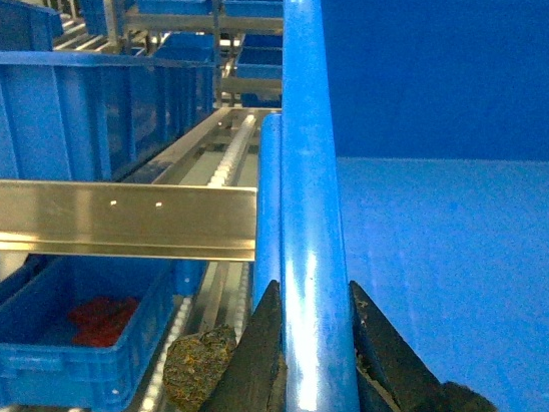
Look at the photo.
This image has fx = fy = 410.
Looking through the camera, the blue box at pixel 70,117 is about 48cm away.
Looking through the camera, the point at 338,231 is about 10cm away.
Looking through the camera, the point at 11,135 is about 49cm away.
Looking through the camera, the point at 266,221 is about 12cm away.
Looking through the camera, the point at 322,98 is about 13cm away.
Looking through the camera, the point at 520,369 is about 23cm away.
